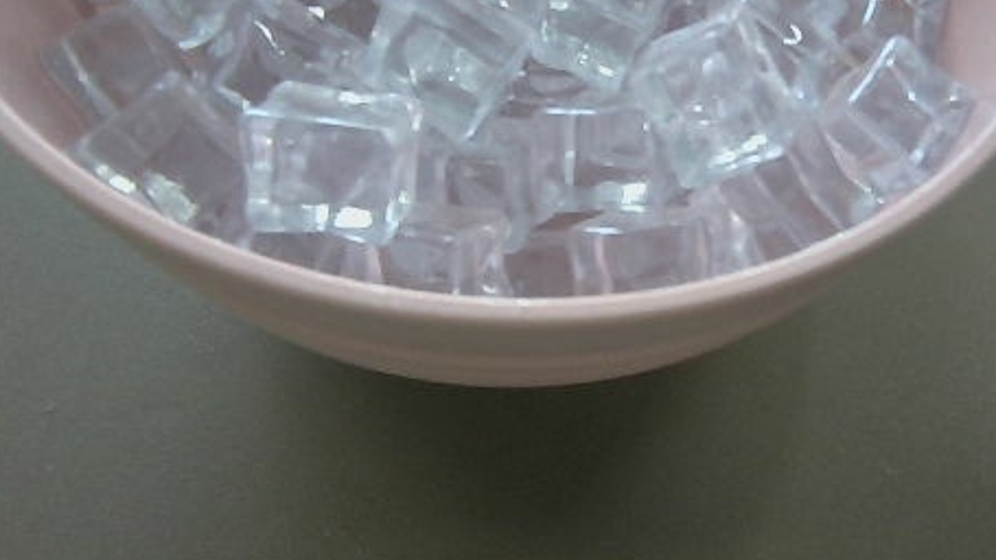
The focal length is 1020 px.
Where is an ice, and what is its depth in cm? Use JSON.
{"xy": [331, 152], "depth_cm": 16.6}
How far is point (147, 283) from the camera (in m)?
0.227
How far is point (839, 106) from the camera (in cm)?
18.5
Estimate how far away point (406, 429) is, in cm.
21.6
